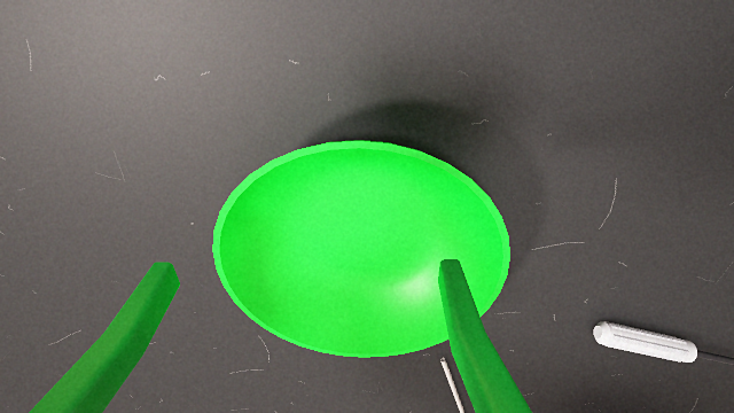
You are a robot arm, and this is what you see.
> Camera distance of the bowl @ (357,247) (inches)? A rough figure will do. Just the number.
9
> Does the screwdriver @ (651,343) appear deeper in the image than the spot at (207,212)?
Yes
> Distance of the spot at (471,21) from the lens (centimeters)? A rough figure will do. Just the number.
16
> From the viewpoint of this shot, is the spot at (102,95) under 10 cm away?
No
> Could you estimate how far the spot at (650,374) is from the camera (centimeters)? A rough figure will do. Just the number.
29
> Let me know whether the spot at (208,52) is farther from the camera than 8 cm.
Yes
